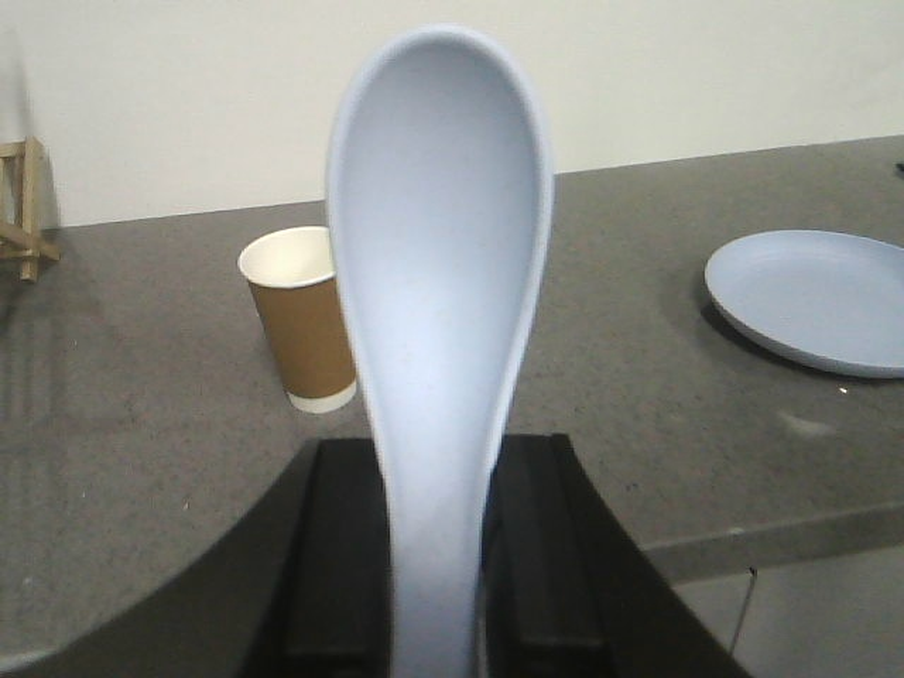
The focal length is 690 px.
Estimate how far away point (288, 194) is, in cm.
91.2
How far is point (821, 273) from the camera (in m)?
0.67
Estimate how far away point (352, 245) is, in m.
0.12
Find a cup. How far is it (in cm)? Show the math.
Pixel: (287, 269)
Opposite edges: (279, 230), (314, 413)
Apparent span = sqrt((314 - 279)^2 + (413 - 230)^2) = 186 px
Physical span ≈ 15.0 cm
Depth = focal length * physical span / apparent span = 690 * 15.0 / 186 = 55.6 cm
